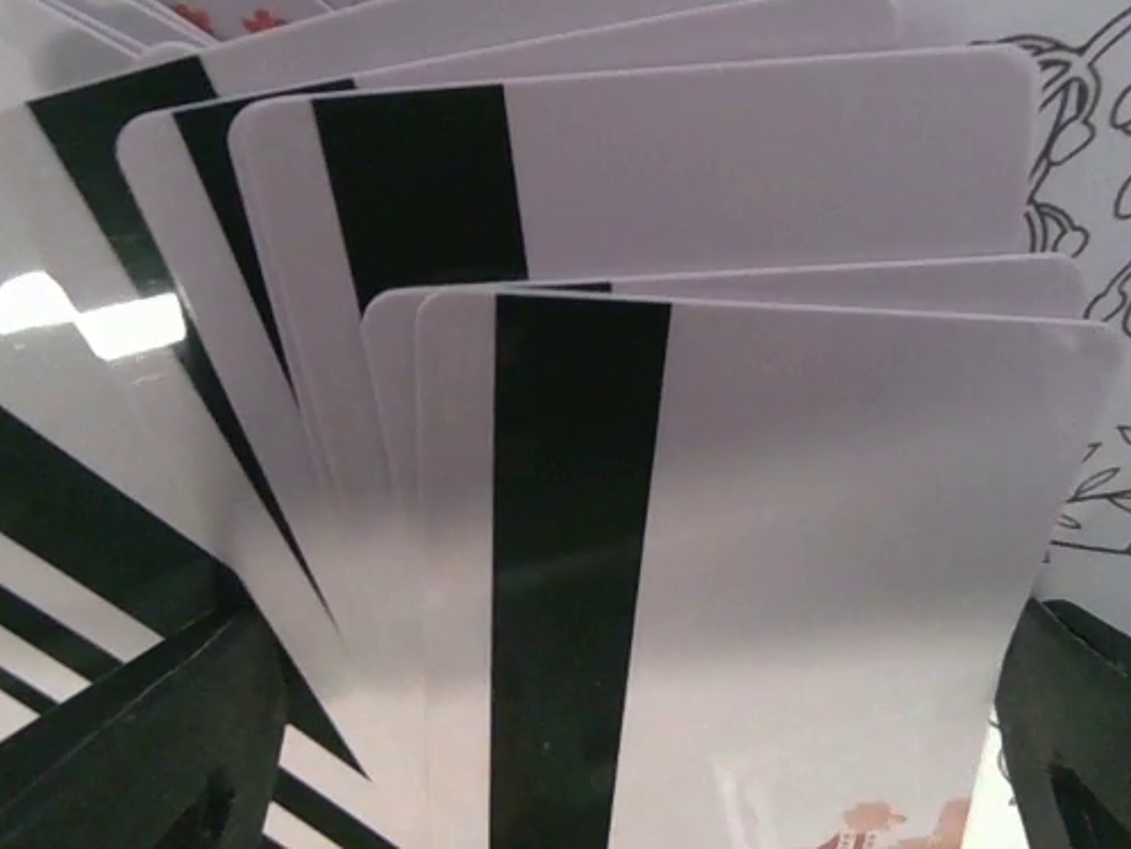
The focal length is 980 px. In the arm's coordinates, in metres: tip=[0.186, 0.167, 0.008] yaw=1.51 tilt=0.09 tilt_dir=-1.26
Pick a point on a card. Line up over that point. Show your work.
Card: pixel (743, 486)
Spot straight below the gripper: (650, 659)
Offset right in the image ≈ 0.007 m
Offset up in the image ≈ 0.026 m
Image right, in the arm's axes = (cos(yaw), sin(yaw)) = (cos(1.51), sin(1.51)) = (0.061, 0.998)
Image up, in the arm's axes = (-sin(yaw), cos(yaw)) = (-0.998, 0.061)
Move = offset right × image right + offset up × image up = 0.007 × (0.061, 0.998) + 0.026 × (-0.998, 0.061) = (-0.026, 0.009) m
Target = tip + move = (0.186, 0.167) + (-0.026, 0.009) = (0.160, 0.176) m
Length of the move = √((-0.026)² + 0.009²) = 0.028 m
Lined up before moving (within 0.02 m)? 0.028 ≥ 0.02, so no
